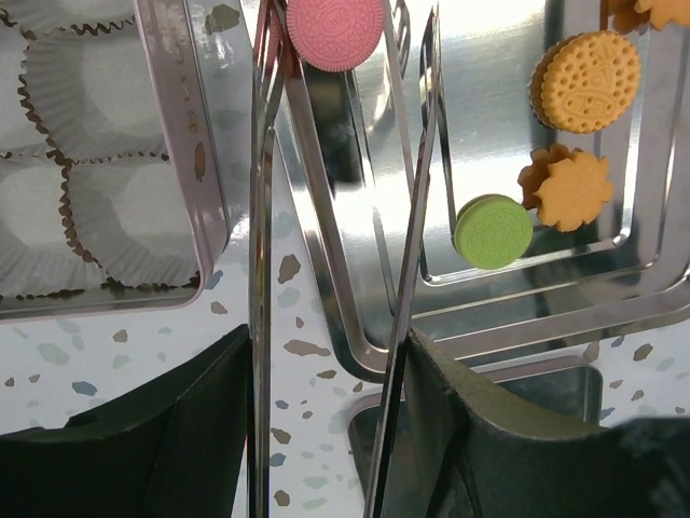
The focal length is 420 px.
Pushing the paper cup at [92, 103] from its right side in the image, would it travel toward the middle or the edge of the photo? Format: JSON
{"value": "the edge"}
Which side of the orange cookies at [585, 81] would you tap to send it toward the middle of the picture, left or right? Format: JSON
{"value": "right"}
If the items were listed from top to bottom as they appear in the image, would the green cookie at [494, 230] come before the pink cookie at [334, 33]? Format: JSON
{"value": "no"}
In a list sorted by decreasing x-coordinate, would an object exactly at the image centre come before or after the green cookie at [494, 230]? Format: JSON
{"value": "after"}
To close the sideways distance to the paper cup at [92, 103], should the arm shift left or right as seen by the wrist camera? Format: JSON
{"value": "left"}
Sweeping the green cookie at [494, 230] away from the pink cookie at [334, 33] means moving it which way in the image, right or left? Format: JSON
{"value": "right"}
